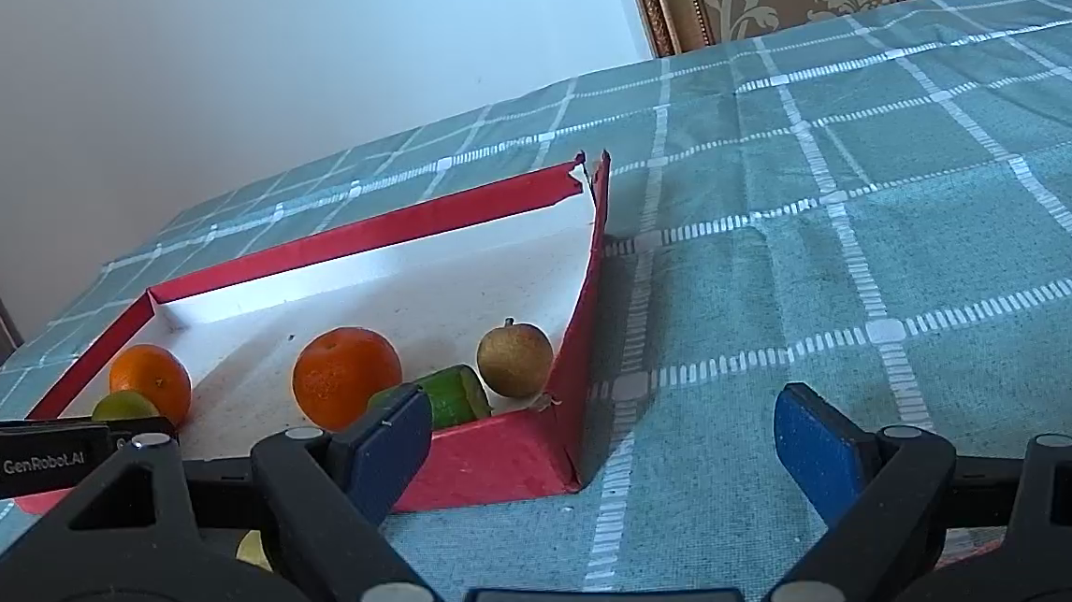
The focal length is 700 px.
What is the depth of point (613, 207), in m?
0.38
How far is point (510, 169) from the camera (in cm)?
49.7
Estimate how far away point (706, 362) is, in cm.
23.3
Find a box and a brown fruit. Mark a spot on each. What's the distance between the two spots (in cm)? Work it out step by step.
Box: pixel (431, 274), depth ≈ 35.8 cm
Brown fruit: pixel (514, 354), depth ≈ 23.5 cm
Gap across the image ≈ 6.2 cm
Depth gap = 35.8 − 23.5 = 12.3 cm
Total distance = √(gap across the image² + depth gap²) = √(6.2² + 12.3²) = 13.8 cm
